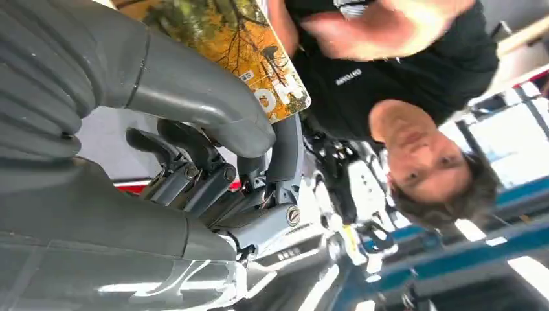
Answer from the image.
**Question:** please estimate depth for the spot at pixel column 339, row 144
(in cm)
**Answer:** That's 204.6 centimeters.

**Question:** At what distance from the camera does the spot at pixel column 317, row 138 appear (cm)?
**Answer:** Around 201.9 centimeters.

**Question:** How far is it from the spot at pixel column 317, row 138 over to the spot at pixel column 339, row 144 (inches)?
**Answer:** About 6.8 inches.

